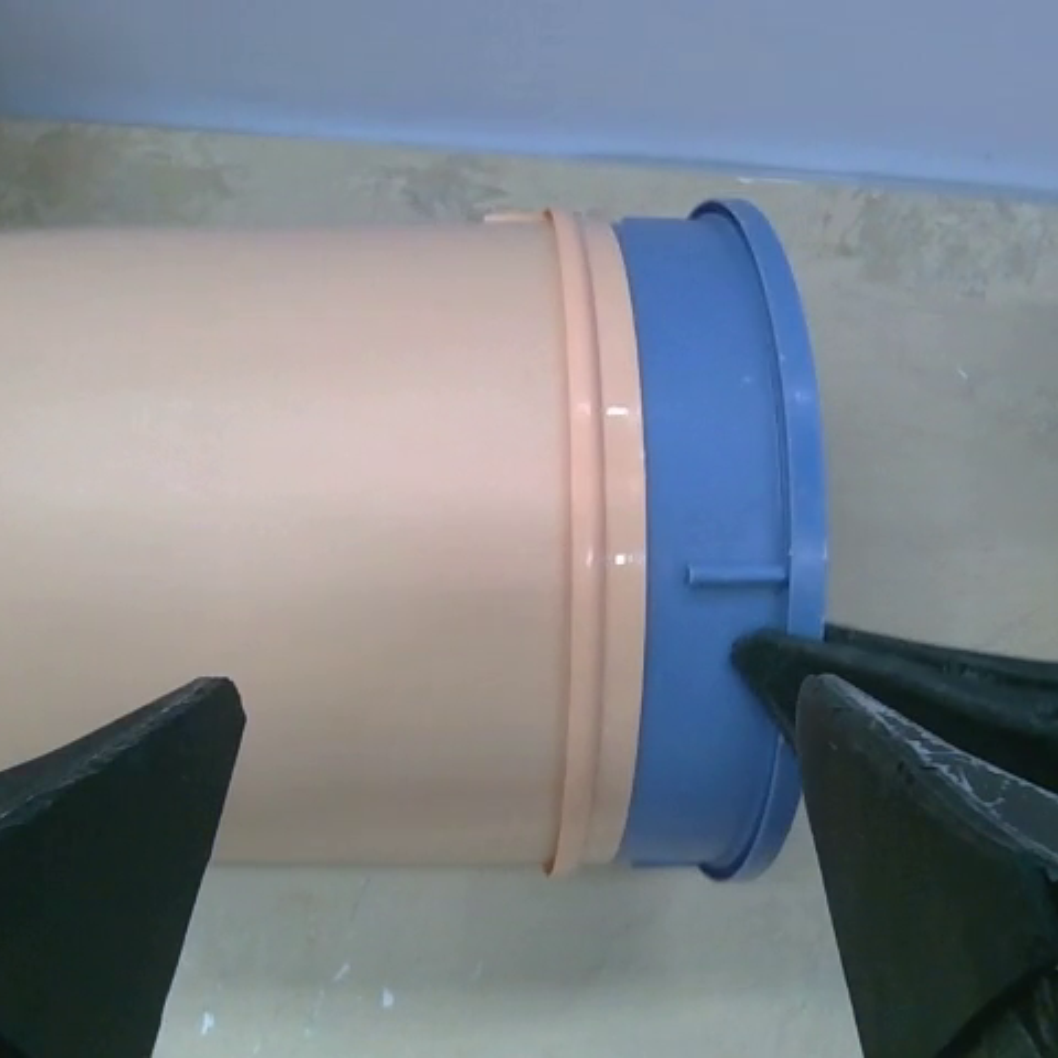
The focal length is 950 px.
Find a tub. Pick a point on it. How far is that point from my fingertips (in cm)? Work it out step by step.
Where the fingertips would meet: pixel (521, 692), depth: about 14.8 cm
Tub: pixel (173, 532), depth: about 22.8 cm
Ahead = object depth - fingertip depth = 22.8 - 14.8 = 8.0 cm
Right of the fingertips: about -8.8 cm
Down from the fingertips: about -2.5 cm
Total distance = sqrt(ahead^2 + right^2 + down^2) = sqrt(8.0^2 + (-8.8)^2 + (-2.5)^2) = 12.2 cm
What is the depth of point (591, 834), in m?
0.276
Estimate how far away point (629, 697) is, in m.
0.249
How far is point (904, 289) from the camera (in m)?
0.598
